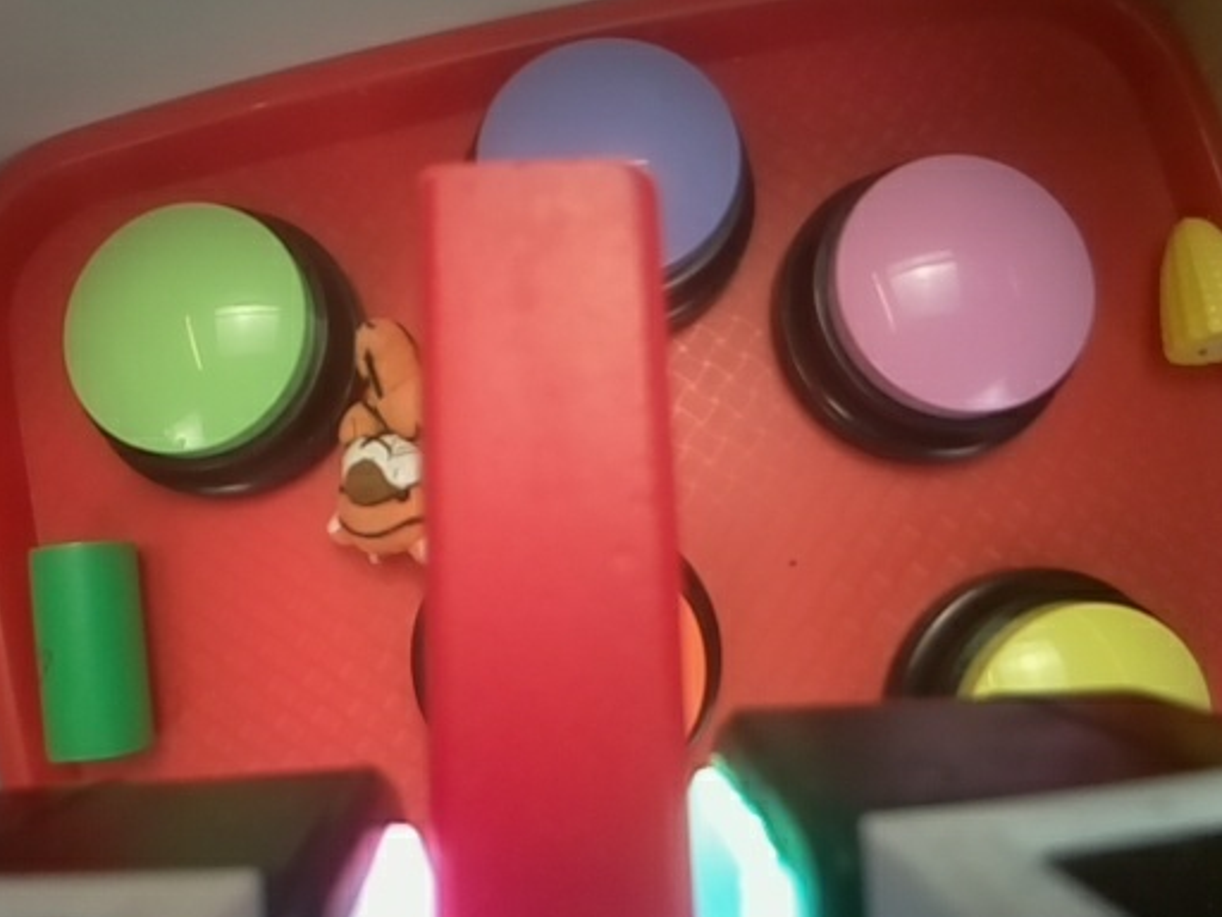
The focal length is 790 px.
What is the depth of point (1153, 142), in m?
0.23
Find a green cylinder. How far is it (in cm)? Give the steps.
Location: (89, 626)
Edge pixels: (81, 542), (101, 758)
Span in the image = √((101 − 81)² + (758 − 542)²) = 217 px
Physical span ≈ 6.2 cm
Depth = focal length × physical span / span in the image = 790 × 6.2 / 217 = 22.6 cm
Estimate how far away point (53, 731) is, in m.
0.22
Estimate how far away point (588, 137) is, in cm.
20.8
